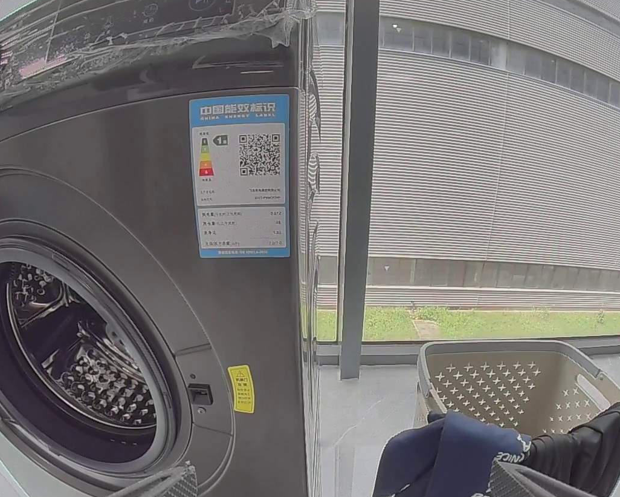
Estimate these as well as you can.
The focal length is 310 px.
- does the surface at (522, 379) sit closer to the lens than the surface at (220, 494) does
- no
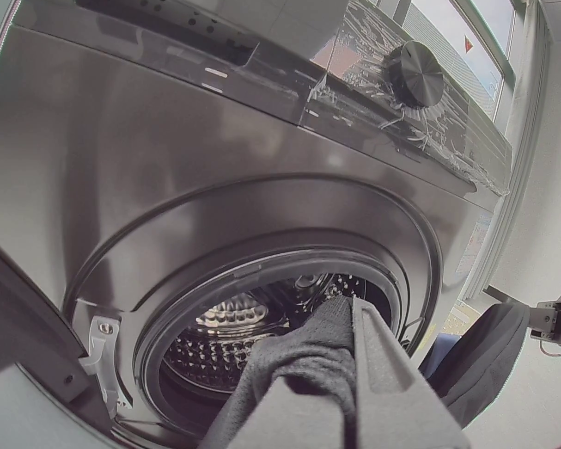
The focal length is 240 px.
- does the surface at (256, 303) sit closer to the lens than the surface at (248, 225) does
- no
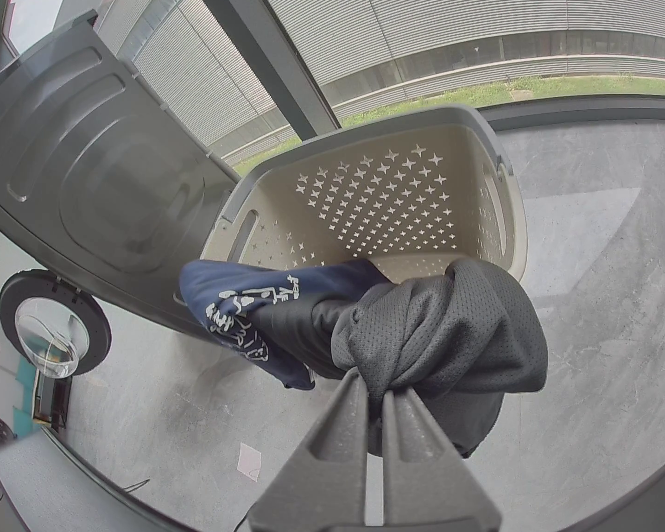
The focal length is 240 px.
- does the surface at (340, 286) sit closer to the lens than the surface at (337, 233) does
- yes
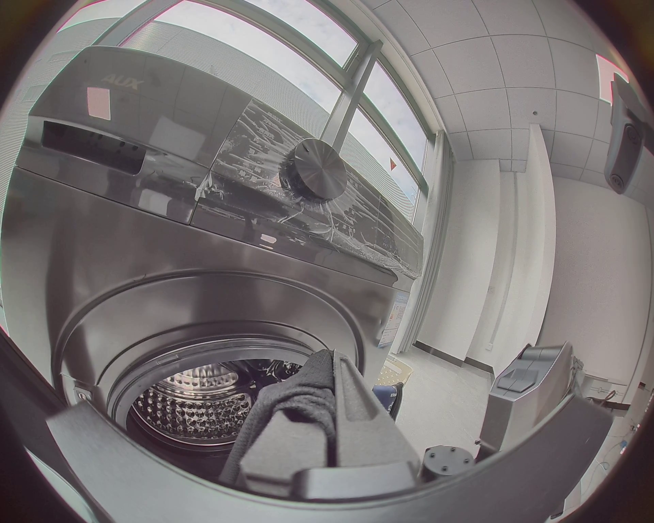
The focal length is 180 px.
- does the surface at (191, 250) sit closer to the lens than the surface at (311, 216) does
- yes
